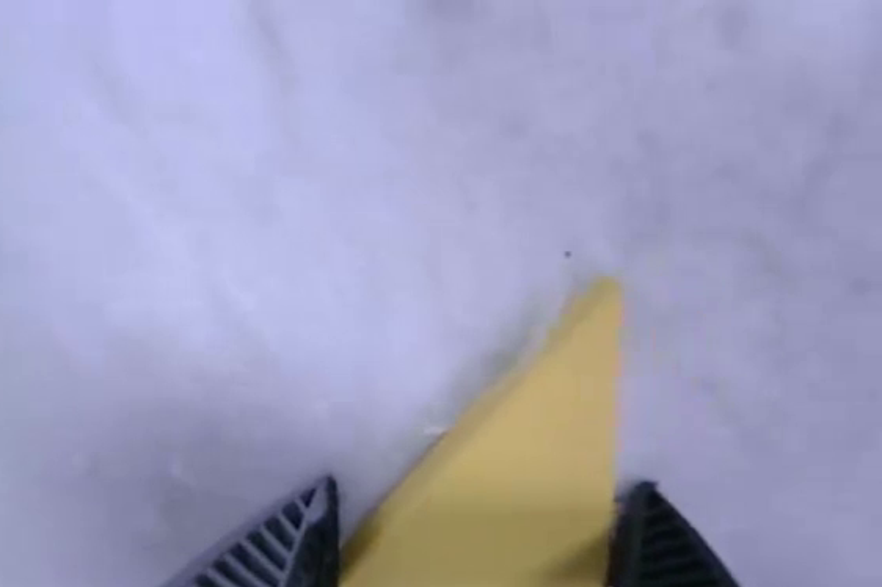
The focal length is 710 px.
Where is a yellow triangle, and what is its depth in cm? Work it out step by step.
Location: (471, 576)
Endpoints: (381, 506), (610, 516)
Span in the image = sqrt((610 - 381)**2 + (516 - 506)**2) = 229 px
Physical span ~ 3.7 cm
Depth = focal length * physical span / span in the image = 710 * 3.7 / 229 = 11.5 cm
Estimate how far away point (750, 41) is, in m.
0.08
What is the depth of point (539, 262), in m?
0.10
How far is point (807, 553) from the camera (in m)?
0.12
